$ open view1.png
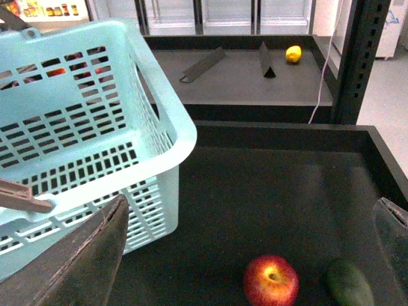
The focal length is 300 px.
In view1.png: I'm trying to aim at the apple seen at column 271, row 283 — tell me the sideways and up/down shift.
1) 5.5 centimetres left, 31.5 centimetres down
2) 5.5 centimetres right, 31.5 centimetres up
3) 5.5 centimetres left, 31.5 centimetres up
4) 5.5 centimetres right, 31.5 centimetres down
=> 4)
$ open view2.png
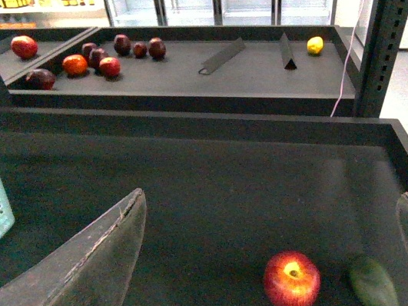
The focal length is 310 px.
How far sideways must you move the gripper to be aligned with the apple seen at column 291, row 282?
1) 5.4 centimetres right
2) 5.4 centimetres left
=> 1)
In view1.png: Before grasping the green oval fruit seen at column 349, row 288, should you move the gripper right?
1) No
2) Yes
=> 2)
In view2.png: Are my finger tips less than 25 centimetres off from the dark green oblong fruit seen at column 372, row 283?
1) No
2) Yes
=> 1)
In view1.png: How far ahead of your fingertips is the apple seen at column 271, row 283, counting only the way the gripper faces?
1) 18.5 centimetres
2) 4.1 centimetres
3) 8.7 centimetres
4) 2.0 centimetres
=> 1)
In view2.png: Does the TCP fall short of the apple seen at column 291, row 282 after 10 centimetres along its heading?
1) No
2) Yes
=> 2)
